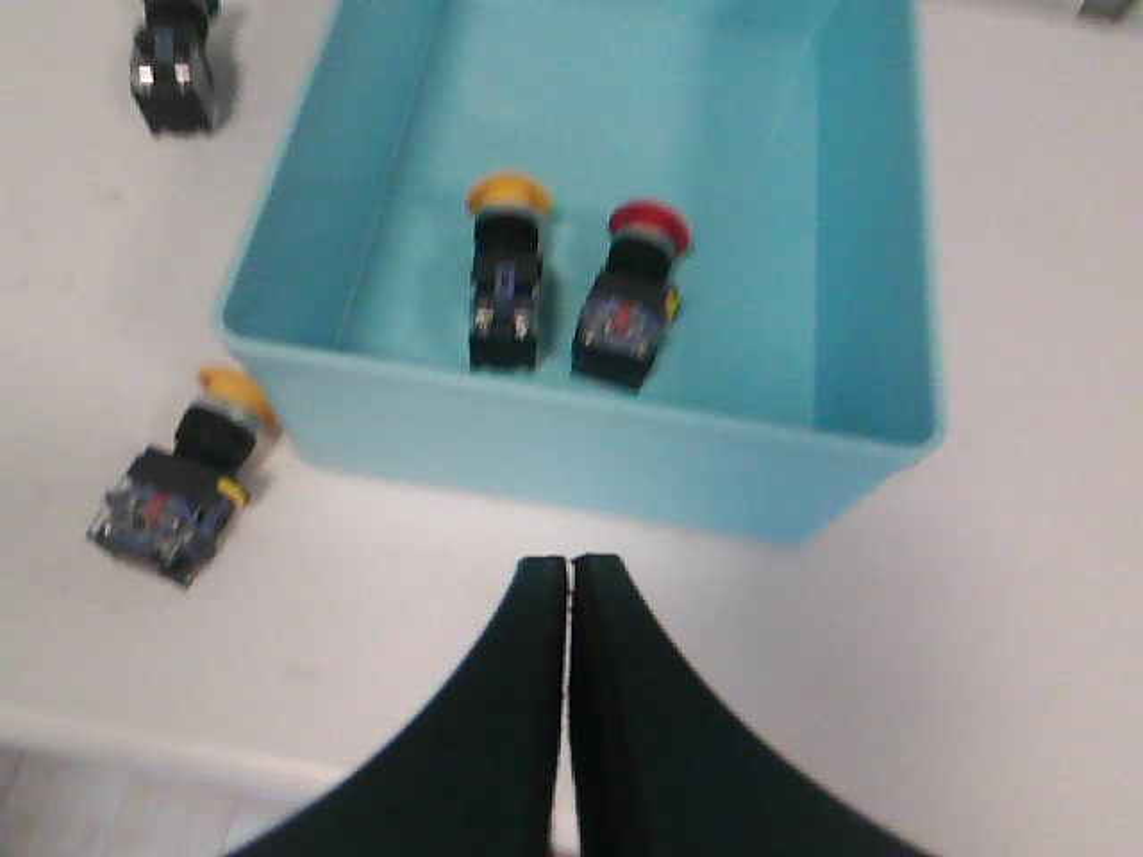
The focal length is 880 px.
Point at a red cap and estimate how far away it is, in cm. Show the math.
Position in the image: (640, 213)
Edge pixels: (614, 210), (690, 236)
Size in the image = sqrt((690 - 614)^2 + (236 - 210)^2) = 80 px
Real size ≈ 3.8 cm
Distance = focal length * real size / size in the image = 880 * 3.8 / 80 = 41.8 cm
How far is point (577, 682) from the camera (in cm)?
9.8
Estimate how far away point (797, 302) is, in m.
0.442
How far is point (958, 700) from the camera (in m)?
0.355
